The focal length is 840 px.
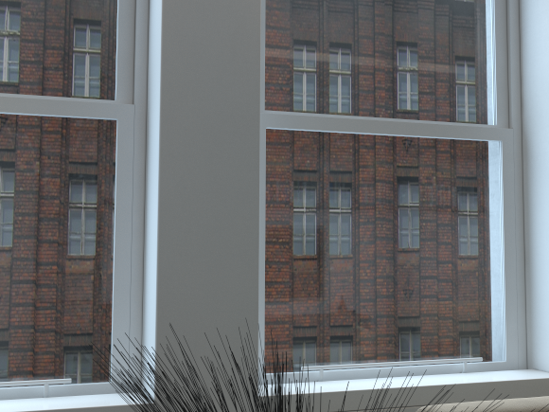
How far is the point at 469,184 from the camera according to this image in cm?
399

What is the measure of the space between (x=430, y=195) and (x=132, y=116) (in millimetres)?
1417

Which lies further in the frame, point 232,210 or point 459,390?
point 459,390

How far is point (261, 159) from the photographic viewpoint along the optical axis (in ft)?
12.1

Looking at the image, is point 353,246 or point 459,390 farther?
point 353,246

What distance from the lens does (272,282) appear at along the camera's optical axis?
145 inches

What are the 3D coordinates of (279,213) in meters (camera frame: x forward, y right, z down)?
(3.70, 0.02, 0.03)

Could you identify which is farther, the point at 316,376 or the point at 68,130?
the point at 316,376

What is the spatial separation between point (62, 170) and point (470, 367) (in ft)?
6.72

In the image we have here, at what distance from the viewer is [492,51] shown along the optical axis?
162 inches

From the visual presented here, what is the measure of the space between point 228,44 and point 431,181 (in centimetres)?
122

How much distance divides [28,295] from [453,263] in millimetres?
1894

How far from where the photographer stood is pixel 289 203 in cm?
372

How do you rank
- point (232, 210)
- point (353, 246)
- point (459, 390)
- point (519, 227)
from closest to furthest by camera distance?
point (232, 210) < point (459, 390) < point (353, 246) < point (519, 227)

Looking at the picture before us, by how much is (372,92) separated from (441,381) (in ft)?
4.43

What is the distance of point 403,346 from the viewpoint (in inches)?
151

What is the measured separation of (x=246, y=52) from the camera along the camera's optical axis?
335 cm

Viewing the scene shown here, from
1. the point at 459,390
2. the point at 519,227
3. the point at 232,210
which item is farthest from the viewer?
the point at 519,227

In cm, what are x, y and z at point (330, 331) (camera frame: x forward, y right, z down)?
(374, 25, 56)

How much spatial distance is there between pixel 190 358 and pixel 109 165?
872 mm

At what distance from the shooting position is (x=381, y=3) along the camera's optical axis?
3953 millimetres

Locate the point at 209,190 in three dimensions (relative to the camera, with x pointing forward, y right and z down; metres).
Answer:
(3.28, -0.25, -0.06)

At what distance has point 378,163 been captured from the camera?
12.7 feet
